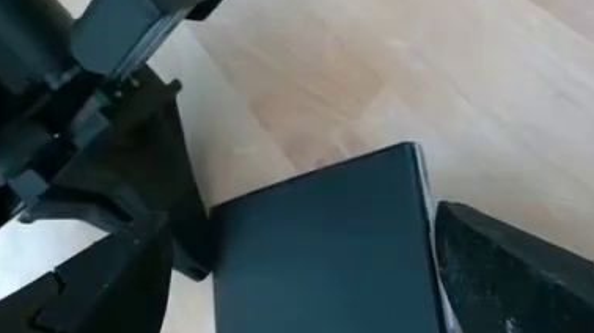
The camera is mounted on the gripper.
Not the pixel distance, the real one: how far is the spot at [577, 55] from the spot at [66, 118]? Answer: 15.5 cm.
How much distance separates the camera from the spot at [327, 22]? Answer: 18.9 cm.
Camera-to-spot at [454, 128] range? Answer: 15.7 cm.
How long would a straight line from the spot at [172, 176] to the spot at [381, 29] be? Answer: 9.3 cm.
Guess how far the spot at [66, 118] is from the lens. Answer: 16.8 cm.
